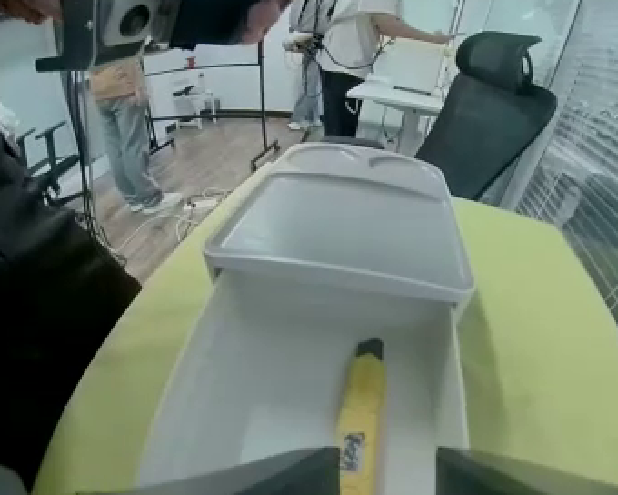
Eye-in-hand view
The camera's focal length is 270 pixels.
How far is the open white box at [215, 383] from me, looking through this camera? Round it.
~7 inches

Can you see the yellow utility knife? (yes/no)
Yes

